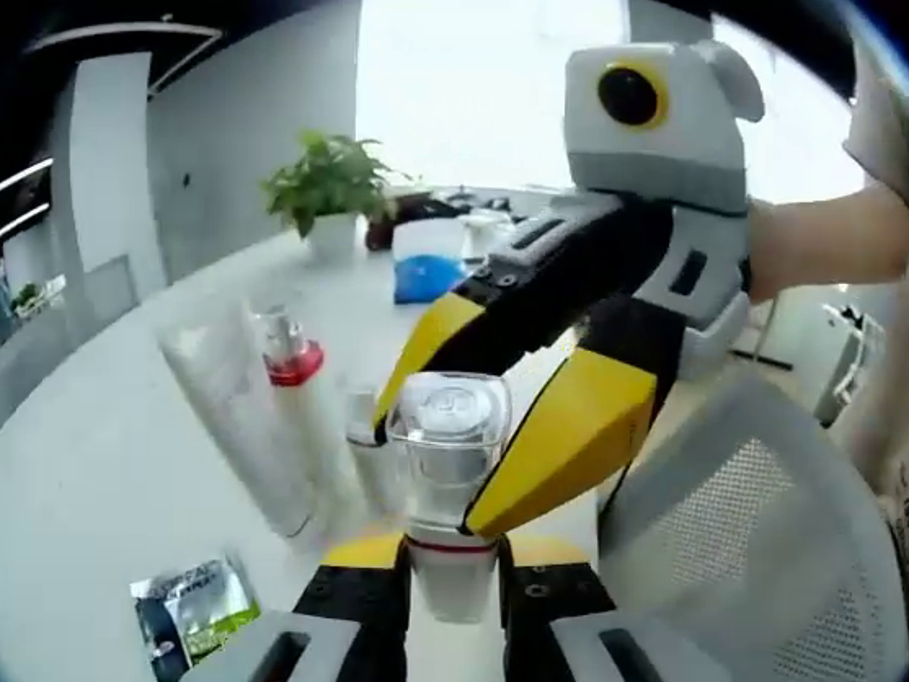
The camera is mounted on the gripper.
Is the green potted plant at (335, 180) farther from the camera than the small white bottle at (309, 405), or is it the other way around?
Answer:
The green potted plant
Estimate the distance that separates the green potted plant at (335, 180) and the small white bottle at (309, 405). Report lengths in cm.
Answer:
76 cm
